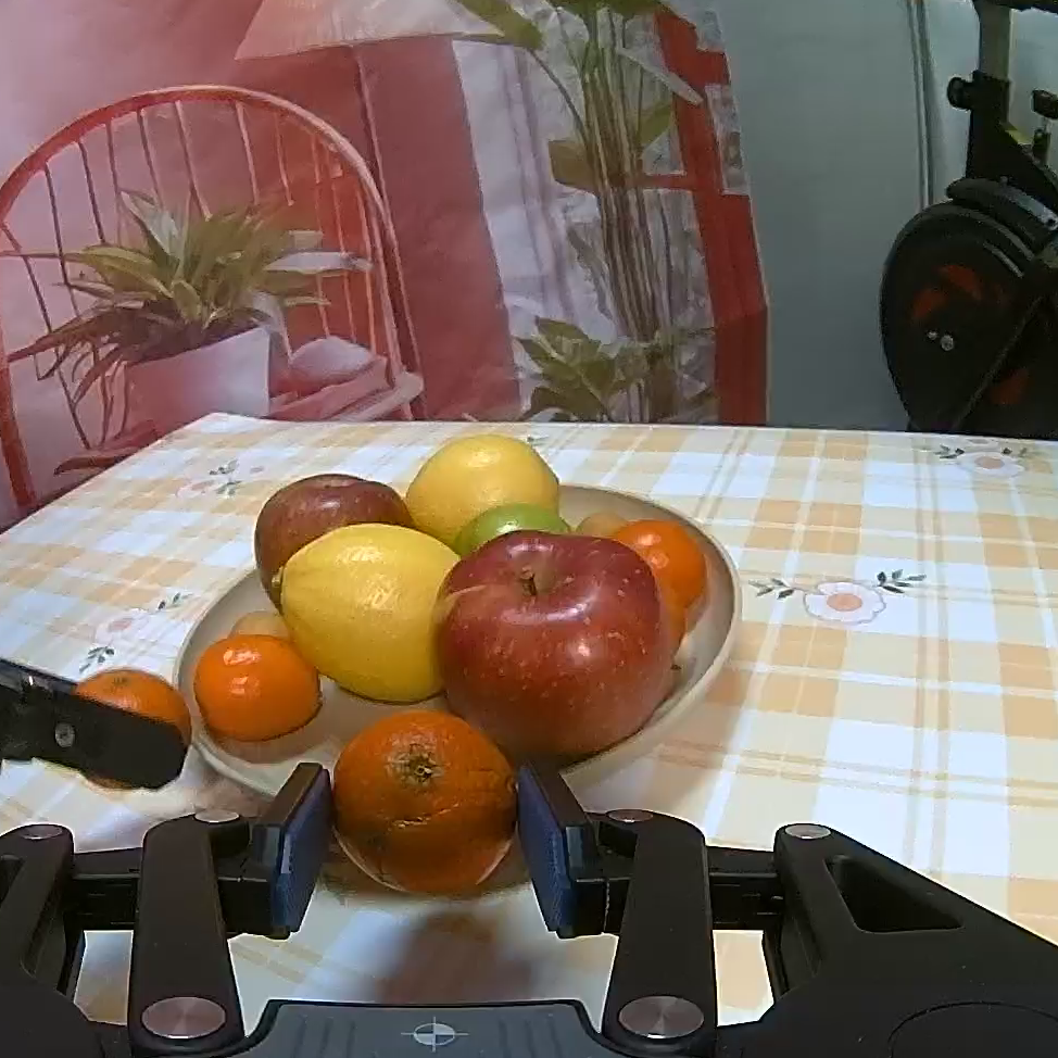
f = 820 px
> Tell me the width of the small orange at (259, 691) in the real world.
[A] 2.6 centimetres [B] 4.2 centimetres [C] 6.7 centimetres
B
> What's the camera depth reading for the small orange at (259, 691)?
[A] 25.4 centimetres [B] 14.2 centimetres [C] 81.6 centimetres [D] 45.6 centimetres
A
